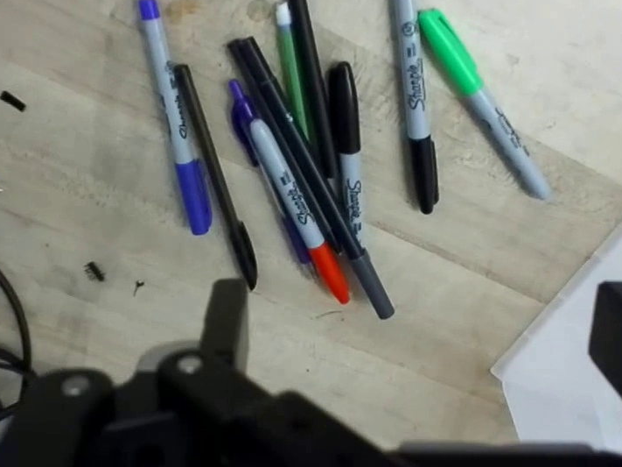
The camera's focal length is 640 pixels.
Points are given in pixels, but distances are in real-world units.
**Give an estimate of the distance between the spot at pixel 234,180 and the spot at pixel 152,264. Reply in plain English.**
As the crow flies, the spot at pixel 234,180 to the spot at pixel 152,264 is 8.3 centimetres.

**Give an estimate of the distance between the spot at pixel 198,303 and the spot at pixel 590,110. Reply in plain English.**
As the crow flies, the spot at pixel 198,303 to the spot at pixel 590,110 is 26.9 centimetres.

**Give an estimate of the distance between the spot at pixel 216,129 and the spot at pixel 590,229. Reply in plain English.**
As the crow flies, the spot at pixel 216,129 to the spot at pixel 590,229 is 23.9 centimetres.

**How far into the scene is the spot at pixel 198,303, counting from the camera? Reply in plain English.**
The scene depth at the spot at pixel 198,303 is 43.1 centimetres.

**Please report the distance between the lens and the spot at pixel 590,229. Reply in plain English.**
In camera coordinates, the spot at pixel 590,229 has a depth of 40.5 centimetres.

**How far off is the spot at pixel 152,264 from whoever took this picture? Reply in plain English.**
The spot at pixel 152,264 sits 41.3 centimetres from the camera.

